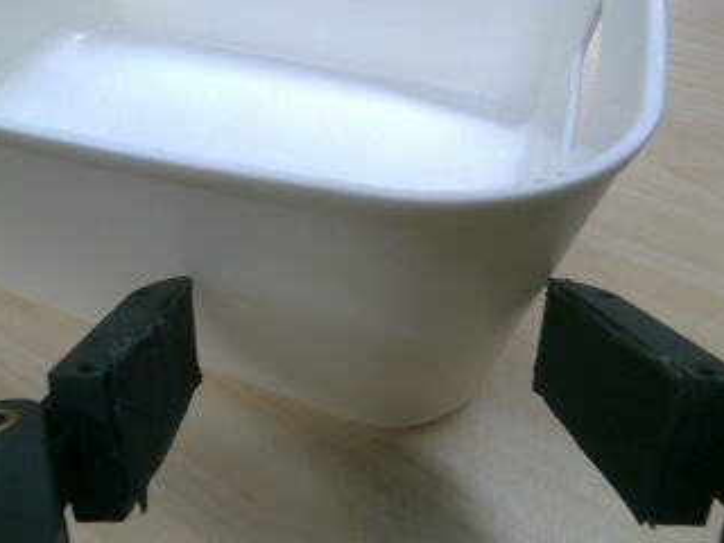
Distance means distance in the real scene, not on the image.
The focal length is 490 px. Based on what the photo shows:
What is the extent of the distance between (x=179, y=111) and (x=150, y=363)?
175 millimetres

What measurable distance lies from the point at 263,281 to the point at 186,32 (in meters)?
0.220

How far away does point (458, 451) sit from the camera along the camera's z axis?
139 millimetres

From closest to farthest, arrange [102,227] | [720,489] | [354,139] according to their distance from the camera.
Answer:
[720,489]
[102,227]
[354,139]

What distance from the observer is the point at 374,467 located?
0.136 metres

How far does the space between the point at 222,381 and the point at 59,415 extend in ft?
0.291

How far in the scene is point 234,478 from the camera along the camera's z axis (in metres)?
0.131

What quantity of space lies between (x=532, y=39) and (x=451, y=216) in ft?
0.593

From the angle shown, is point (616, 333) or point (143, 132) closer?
point (616, 333)

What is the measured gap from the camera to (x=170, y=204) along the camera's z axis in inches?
3.03

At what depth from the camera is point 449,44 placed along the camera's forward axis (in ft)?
0.706

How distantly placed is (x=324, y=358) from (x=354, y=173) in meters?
0.113

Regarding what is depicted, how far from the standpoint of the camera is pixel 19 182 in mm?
87

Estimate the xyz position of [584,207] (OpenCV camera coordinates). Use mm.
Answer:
(32, -9, 73)

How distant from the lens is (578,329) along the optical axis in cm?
8.3

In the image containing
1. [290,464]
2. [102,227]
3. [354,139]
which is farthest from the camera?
[354,139]

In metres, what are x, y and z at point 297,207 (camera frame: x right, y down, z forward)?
(-0.009, -0.009, 0.068)

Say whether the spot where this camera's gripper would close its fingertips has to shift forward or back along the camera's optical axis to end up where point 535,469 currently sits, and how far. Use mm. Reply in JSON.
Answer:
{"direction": "forward", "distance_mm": 23}

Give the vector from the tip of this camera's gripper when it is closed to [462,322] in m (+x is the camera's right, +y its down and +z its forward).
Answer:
(0.017, 0.002, -0.029)

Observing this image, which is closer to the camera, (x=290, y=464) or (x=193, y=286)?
(x=193, y=286)

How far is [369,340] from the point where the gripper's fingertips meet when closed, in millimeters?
25

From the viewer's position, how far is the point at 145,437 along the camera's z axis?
68 millimetres

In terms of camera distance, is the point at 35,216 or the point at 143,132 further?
the point at 143,132

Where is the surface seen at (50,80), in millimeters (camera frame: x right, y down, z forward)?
(-152, -94, 227)

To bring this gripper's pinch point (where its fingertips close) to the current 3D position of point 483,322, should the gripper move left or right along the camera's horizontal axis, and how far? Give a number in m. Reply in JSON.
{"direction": "right", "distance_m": 0.021}

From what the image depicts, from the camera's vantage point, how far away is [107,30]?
0.254 m

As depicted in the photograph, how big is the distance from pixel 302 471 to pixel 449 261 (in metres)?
0.090
